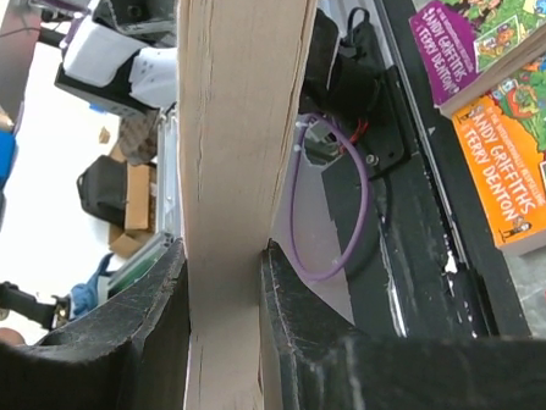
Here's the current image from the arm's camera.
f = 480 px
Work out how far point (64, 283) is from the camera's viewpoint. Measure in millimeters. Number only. 2279
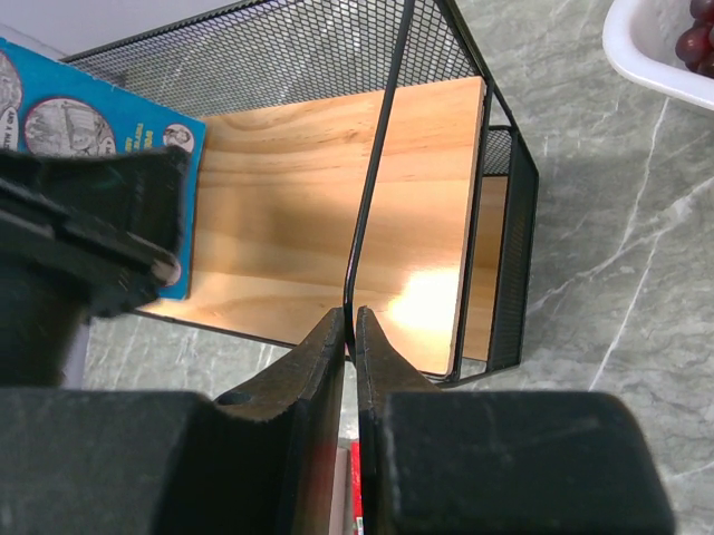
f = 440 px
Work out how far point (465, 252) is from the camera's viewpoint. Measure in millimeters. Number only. 215
